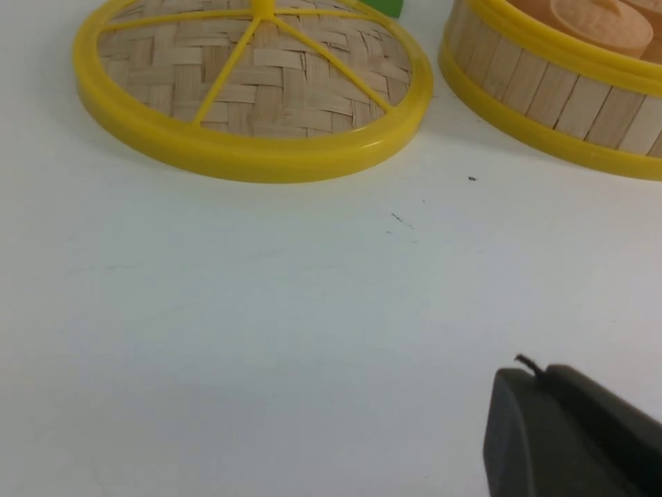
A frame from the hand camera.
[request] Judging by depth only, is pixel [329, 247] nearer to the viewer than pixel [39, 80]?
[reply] yes
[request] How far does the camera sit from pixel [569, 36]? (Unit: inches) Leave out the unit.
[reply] 14.0
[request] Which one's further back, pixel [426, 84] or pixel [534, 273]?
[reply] pixel [426, 84]
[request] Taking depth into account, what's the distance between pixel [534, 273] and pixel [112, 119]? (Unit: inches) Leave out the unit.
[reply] 9.0
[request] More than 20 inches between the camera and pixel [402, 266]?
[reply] no
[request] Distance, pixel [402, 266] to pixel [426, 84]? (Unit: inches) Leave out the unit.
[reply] 6.0
